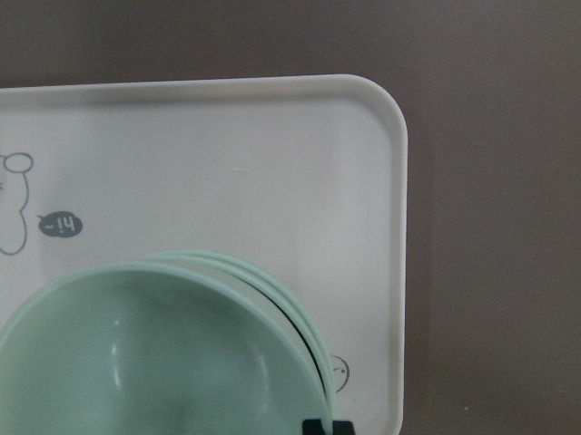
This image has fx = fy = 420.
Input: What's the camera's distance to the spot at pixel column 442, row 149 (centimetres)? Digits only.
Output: 23
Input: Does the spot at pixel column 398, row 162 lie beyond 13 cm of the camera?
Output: Yep.
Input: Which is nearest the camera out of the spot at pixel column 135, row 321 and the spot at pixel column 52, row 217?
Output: spot at pixel column 135, row 321
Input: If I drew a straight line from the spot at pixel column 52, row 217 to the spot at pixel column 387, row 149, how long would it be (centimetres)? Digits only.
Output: 20
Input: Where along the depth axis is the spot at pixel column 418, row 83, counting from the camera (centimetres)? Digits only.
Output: 23
